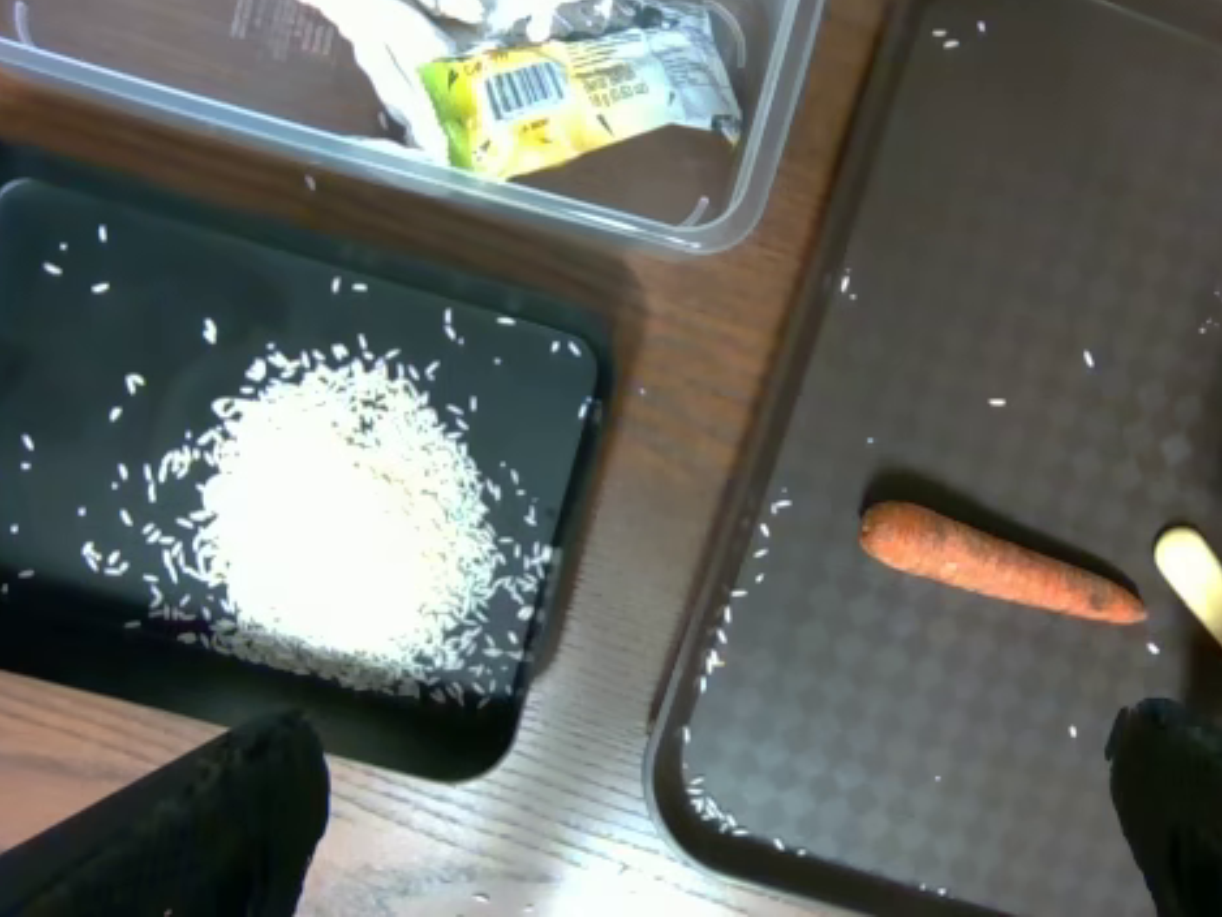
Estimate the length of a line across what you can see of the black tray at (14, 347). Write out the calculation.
Real size ≈ 19.2 cm
Edges: (136, 699), (259, 220)
Apparent size = sqrt((259 - 136)^2 + (699 - 220)^2) = 495 px
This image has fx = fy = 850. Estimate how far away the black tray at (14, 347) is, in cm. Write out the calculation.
Depth = focal length * real size / apparent size = 850 * 19.2 / 495 = 33.0 cm
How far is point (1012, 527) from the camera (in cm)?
36.0
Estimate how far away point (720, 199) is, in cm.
34.8
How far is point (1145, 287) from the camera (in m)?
0.355
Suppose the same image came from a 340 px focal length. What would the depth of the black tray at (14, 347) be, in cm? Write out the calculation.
Depth = focal length * real size / apparent size = 340 * 19.2 / 495 = 13.2 cm
